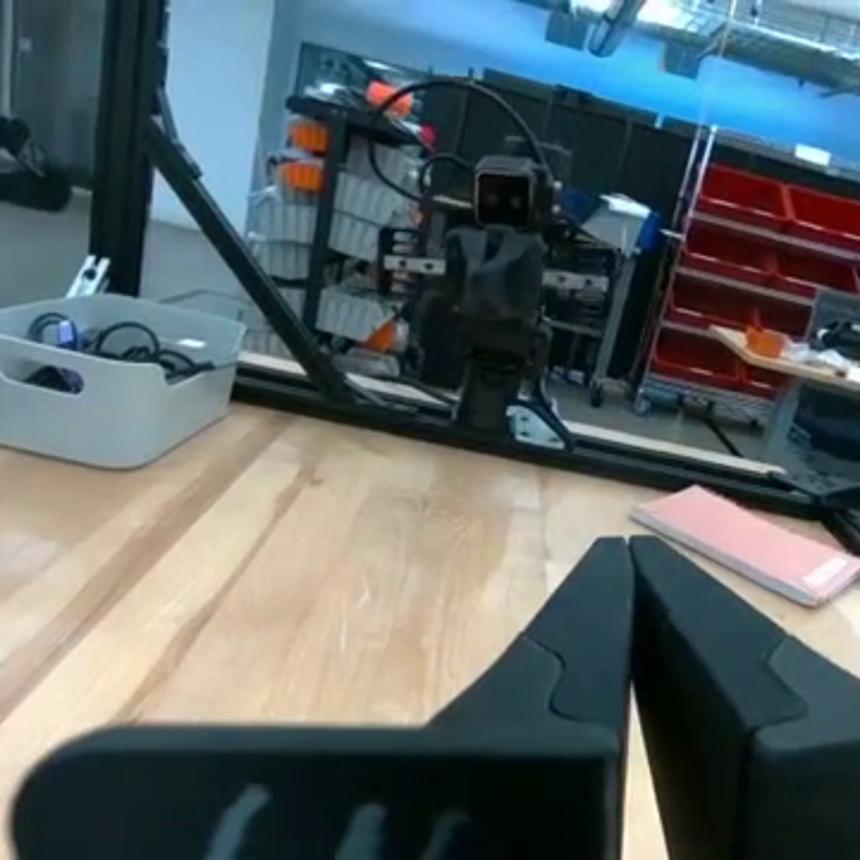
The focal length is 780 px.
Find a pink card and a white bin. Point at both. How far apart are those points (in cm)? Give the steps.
Pink card: pixel (796, 564), depth ≈ 63.6 cm
White bin: pixel (111, 426), depth ≈ 52.4 cm
Offset across the image ≈ 51.6 cm
Depth offset = 63.6 - 52.4 = 11.2 cm
Distance = √(offset across the image² + depth offset²) = √(51.6² + 11.2²) = 52.8 cm
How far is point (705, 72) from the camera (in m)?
4.837
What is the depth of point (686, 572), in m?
0.091
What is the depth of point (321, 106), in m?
2.469
